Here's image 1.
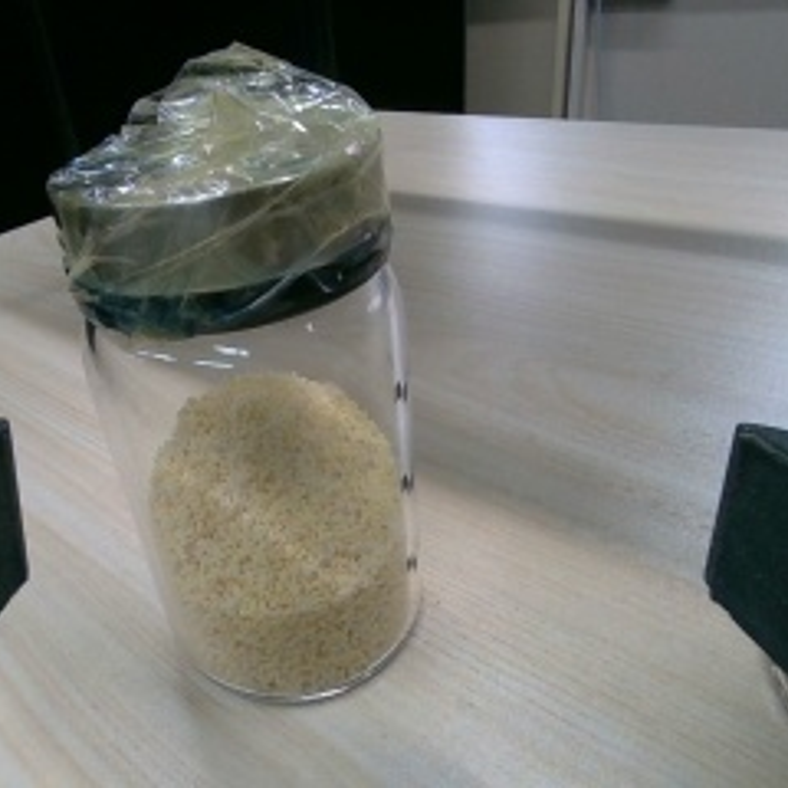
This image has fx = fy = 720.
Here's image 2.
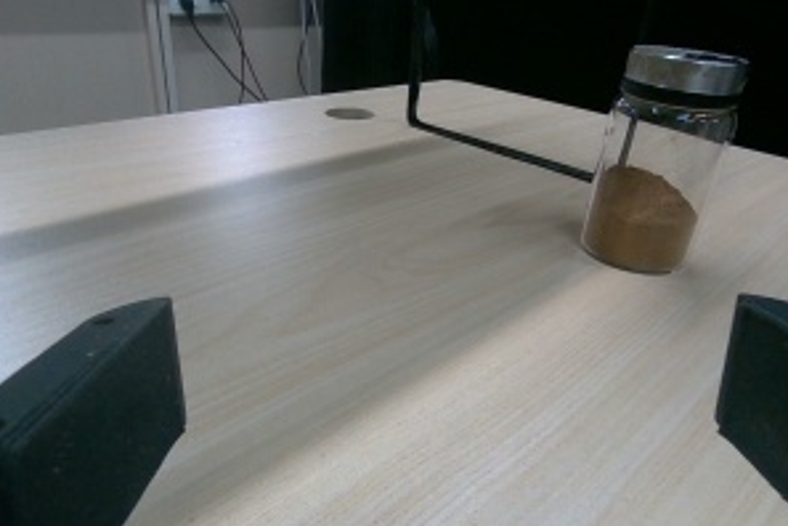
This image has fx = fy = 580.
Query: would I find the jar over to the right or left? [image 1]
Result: left
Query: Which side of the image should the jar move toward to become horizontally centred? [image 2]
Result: left
